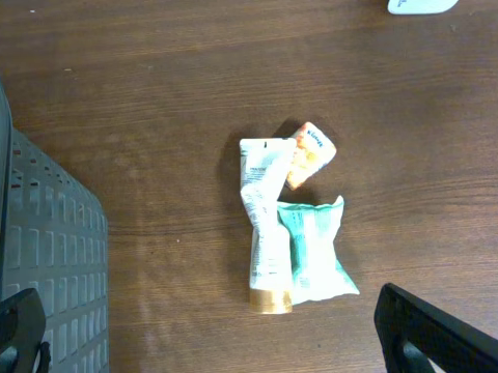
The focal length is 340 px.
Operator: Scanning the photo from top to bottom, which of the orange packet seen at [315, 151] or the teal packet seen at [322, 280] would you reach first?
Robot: The orange packet.
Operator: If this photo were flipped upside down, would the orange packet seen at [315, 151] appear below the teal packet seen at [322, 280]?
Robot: Yes.
